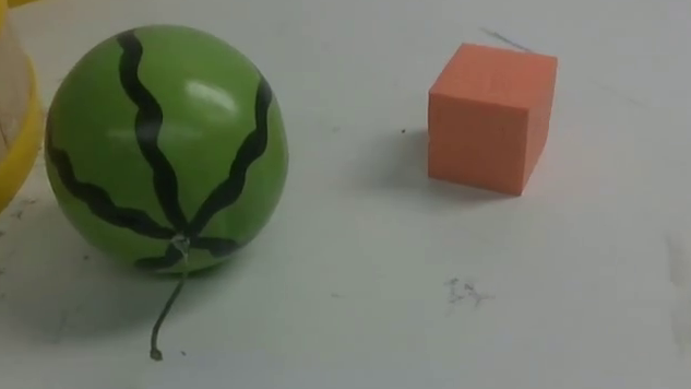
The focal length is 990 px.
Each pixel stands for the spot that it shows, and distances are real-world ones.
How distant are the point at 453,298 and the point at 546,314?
27 mm

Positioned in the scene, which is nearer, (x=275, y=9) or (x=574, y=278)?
(x=574, y=278)

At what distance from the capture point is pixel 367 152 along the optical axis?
36.1cm

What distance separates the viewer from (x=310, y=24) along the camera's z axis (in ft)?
1.432

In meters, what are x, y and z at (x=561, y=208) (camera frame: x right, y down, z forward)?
(0.070, 0.005, 0.327)

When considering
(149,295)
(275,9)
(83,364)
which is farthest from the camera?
(275,9)

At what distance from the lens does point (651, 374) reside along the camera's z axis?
269 mm

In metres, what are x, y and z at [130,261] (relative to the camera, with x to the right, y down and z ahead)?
(-0.066, 0.020, 0.299)

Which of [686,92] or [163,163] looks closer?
[163,163]

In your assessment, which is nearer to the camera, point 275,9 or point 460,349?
point 460,349

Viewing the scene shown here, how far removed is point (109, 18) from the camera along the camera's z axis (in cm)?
46.0

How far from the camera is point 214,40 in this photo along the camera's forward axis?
300 millimetres

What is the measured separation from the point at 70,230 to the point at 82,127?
0.074 meters

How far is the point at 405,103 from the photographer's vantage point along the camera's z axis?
383mm

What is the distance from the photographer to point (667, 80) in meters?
0.376

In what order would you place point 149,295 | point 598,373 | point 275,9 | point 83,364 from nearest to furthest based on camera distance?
point 598,373, point 83,364, point 149,295, point 275,9

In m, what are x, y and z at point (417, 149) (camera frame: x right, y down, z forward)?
(0.026, -0.016, 0.359)

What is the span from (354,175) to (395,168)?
0.048 ft

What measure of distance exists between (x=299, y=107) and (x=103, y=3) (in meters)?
0.139

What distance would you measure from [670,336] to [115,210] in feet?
0.525

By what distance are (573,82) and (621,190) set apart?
65 mm

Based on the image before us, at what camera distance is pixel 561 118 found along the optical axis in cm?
36.5

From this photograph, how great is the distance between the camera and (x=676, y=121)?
356 millimetres
